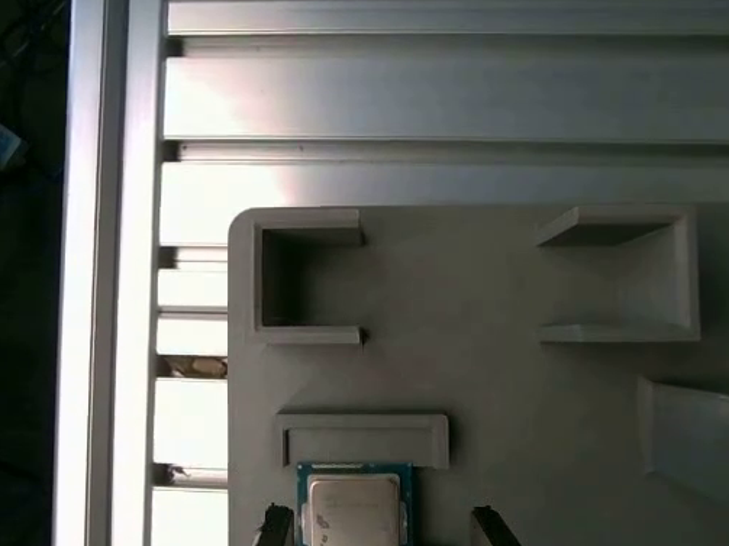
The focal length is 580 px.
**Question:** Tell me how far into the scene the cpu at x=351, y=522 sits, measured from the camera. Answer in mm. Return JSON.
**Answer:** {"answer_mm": 180}

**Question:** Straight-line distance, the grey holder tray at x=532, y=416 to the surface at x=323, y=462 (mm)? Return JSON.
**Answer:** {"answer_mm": 73}

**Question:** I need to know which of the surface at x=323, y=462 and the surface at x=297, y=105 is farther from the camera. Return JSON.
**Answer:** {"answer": "surface at x=297, y=105"}

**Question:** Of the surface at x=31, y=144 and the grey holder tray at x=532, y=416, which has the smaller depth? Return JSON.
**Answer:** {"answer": "grey holder tray at x=532, y=416"}

